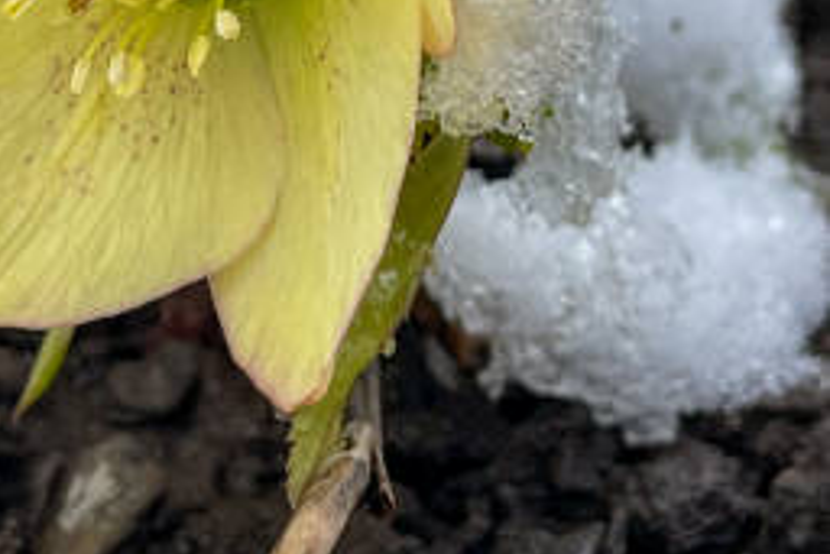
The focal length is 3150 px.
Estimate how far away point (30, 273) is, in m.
0.273
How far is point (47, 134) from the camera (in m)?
0.279
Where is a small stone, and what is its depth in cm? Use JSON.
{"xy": [98, 507], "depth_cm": 30.3}
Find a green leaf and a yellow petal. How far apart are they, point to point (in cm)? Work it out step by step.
Green leaf: pixel (380, 299), depth ≈ 26.5 cm
Yellow petal: pixel (329, 153), depth ≈ 26.4 cm
Difference across the image ≈ 1.3 cm
Depth difference = 26.5 - 26.4 = 0.1 cm
Straight-line distance = √(difference across the image² + depth difference²) = √(1.3² + 0.1²) = 1.3 cm
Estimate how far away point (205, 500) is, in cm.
30.6
